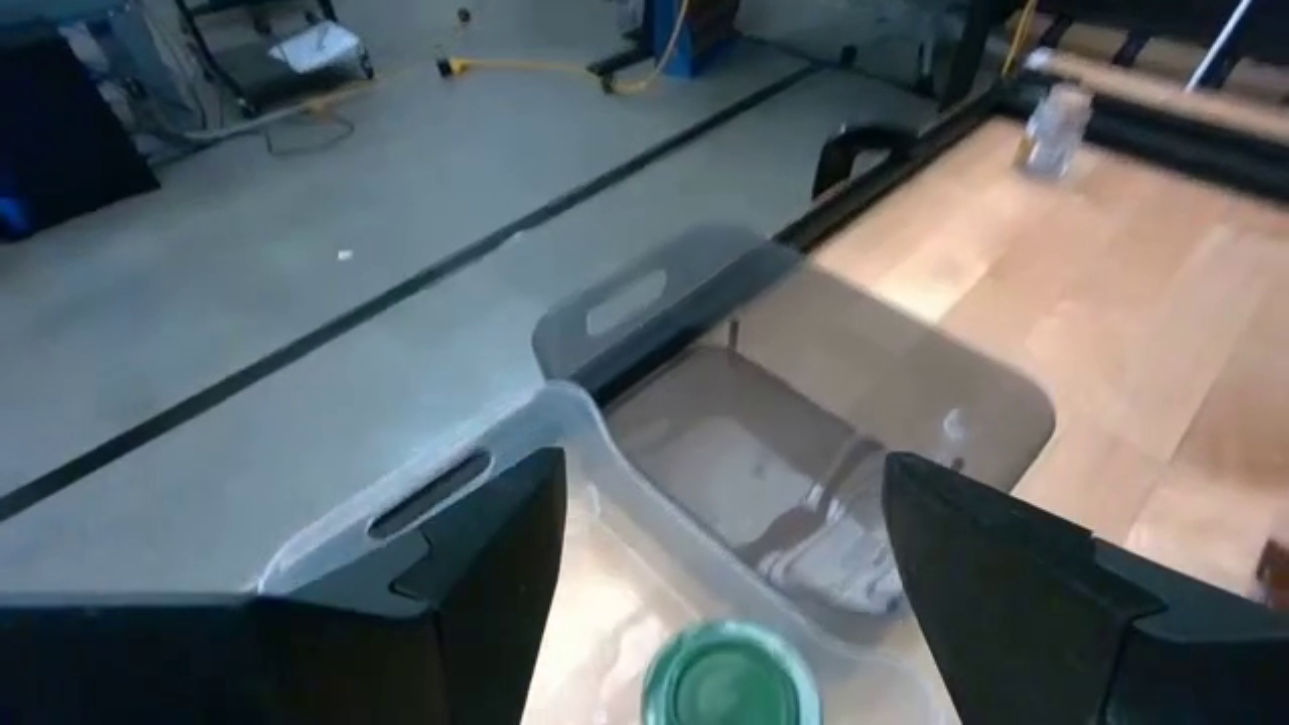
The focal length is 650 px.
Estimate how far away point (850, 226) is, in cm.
48.5
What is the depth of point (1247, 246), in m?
0.460
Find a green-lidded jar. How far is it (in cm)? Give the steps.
Location: (728, 677)
Edges: (647, 672), (810, 672)
Apparent size = 810 - 647 = 163 px
Real size ≈ 3.9 cm
Depth = focal length * real size / apparent size = 650 * 3.9 / 163 = 15.6 cm
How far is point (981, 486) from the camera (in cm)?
9.0
